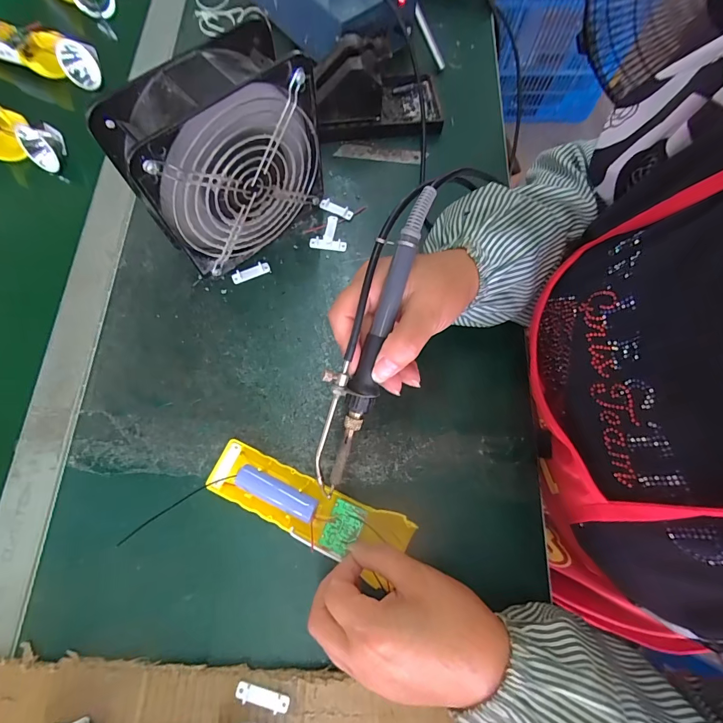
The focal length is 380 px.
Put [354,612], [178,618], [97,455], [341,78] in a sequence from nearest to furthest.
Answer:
[354,612]
[178,618]
[97,455]
[341,78]

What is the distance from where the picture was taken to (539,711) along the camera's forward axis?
193 millimetres

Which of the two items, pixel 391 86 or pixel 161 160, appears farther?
pixel 391 86

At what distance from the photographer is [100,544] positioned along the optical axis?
0.290m

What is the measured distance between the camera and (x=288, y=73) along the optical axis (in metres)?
0.263

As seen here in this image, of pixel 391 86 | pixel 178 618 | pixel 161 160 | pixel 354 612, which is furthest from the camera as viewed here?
pixel 391 86

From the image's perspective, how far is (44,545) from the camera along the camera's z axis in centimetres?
29.0

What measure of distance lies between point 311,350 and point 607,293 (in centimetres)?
23.2

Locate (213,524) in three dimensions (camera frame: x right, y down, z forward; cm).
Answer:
(-11.7, 13.0, 30.0)

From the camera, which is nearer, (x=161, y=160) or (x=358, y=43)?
(x=161, y=160)

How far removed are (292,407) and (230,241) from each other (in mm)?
157

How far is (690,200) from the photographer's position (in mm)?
209

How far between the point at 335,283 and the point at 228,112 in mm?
166

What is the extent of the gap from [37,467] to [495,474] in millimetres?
379

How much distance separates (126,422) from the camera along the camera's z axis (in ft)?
1.059

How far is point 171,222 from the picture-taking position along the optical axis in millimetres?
281

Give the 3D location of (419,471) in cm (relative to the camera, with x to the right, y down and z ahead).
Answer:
(4.9, 9.3, 32.0)

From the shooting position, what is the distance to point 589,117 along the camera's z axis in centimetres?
141.1

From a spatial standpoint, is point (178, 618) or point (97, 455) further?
point (97, 455)

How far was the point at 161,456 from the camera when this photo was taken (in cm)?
31.6

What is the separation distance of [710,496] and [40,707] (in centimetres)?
42.7

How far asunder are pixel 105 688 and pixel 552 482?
0.367 metres

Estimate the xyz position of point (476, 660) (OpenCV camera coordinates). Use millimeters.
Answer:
(60, 157, 199)
